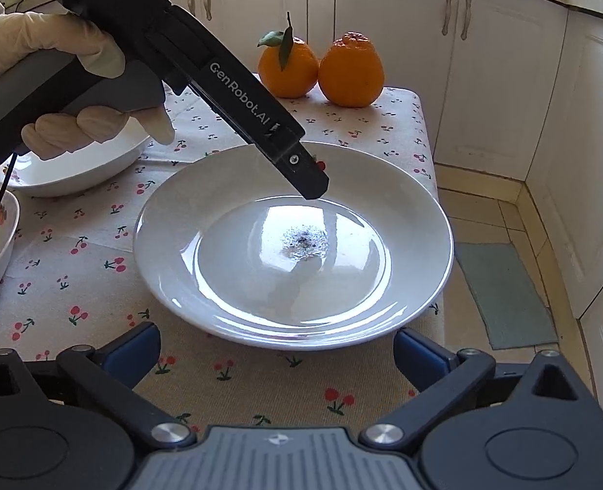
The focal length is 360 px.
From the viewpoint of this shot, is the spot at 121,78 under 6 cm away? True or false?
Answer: false
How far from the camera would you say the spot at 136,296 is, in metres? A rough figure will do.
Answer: about 0.19 m
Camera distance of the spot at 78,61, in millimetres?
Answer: about 120 mm
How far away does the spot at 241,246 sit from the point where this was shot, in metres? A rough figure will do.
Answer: about 0.22 m
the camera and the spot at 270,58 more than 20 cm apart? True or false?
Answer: true
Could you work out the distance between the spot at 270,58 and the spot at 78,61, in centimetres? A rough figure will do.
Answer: about 32 cm
